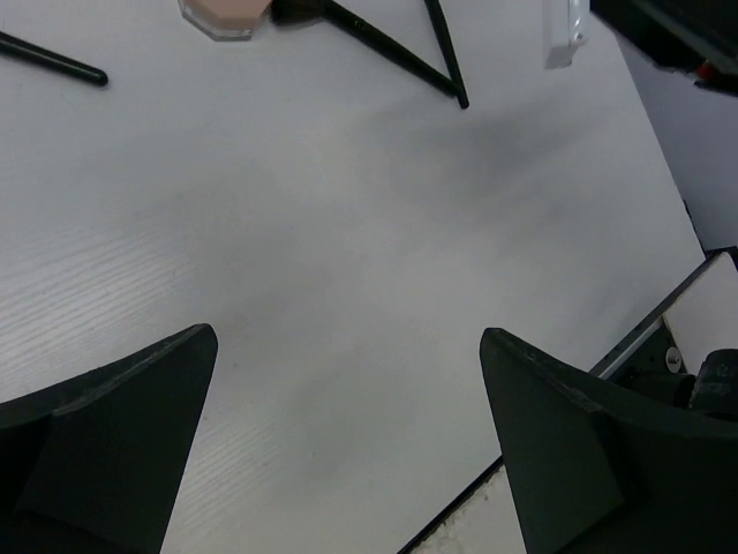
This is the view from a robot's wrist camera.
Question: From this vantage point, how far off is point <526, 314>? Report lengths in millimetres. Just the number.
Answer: 434

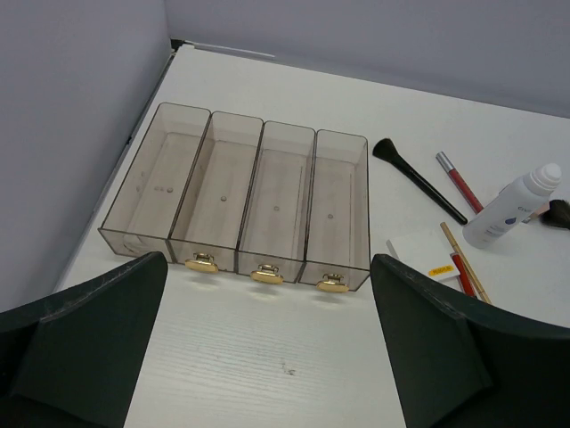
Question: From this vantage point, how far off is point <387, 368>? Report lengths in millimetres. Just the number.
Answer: 404

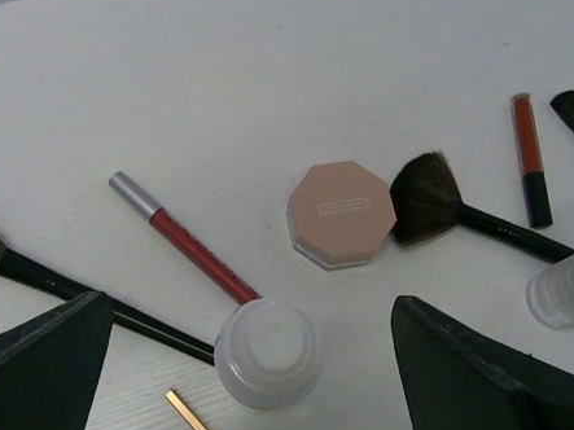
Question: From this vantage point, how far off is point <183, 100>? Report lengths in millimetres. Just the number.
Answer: 366

